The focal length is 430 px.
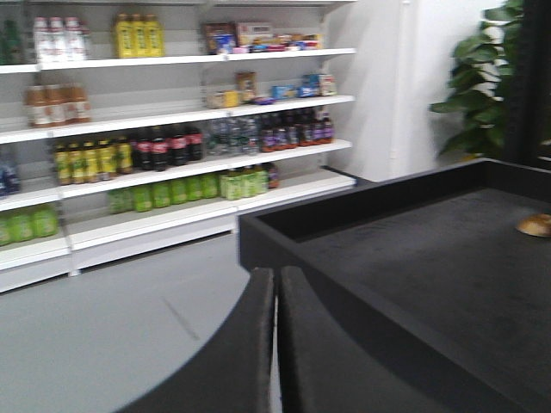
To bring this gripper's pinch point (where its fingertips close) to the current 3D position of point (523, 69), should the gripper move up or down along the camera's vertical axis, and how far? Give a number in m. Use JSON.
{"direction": "up", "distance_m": 0.326}

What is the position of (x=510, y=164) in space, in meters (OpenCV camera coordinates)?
(0.575, -0.073, 1.047)

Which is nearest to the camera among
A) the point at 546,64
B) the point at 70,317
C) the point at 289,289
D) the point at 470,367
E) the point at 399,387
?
the point at 399,387

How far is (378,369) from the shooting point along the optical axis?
0.236 ft

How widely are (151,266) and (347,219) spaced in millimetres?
1541

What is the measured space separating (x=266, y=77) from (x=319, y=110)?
436 mm

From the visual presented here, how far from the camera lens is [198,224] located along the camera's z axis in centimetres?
240.1

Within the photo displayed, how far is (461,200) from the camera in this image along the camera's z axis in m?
1.013

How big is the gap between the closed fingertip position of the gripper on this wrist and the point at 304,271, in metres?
0.505

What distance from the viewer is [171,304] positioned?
1.848m

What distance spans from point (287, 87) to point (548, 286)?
231.7 centimetres

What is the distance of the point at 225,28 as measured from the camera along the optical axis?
8.100 ft

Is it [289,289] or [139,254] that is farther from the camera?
[139,254]

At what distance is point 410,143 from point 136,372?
203.4cm

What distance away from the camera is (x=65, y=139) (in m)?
2.197

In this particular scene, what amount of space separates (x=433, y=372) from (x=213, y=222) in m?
2.069

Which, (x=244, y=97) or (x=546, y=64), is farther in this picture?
(x=244, y=97)

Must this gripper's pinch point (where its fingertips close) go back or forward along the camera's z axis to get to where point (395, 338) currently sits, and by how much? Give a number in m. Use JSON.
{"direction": "forward", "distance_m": 0.360}

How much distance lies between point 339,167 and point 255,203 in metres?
0.951

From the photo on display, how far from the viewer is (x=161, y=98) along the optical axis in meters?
2.483

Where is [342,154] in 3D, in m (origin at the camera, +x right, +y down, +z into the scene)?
(0.501, -0.298, 3.171)

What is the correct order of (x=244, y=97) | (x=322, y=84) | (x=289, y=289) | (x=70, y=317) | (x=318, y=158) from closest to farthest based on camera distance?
(x=289, y=289) < (x=70, y=317) < (x=244, y=97) < (x=322, y=84) < (x=318, y=158)

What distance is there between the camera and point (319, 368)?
7.1 cm

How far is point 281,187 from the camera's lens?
9.194 feet

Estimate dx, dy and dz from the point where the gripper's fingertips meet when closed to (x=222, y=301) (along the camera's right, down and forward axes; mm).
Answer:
(-228, 437, 1738)

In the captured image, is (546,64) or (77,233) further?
(77,233)

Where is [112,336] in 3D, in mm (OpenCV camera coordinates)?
(-625, 549, 1654)
